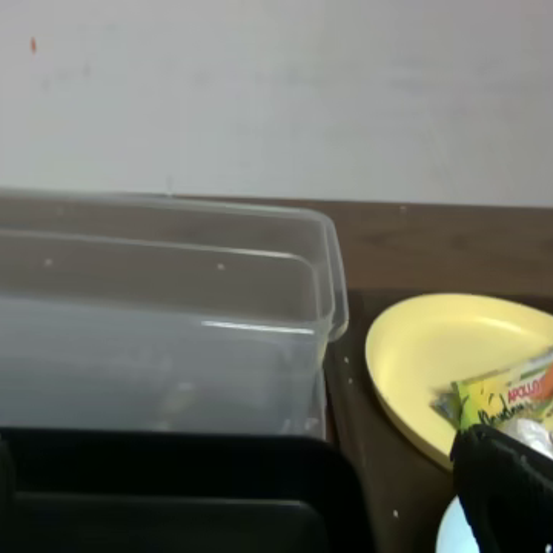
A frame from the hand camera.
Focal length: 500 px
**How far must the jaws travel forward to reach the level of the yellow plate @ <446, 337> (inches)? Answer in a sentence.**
Counting only the direction the gripper points, the yellow plate @ <446, 337> is ahead of the jaw tips by 9.9 inches.

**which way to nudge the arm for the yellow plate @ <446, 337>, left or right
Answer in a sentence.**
For alignment with the yellow plate @ <446, 337>, the direction of travel is right.

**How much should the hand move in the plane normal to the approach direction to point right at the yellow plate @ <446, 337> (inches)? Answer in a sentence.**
The alignment correction needed for the yellow plate @ <446, 337> in the gripper's frame is 6.5 inches right and 5.4 inches down.

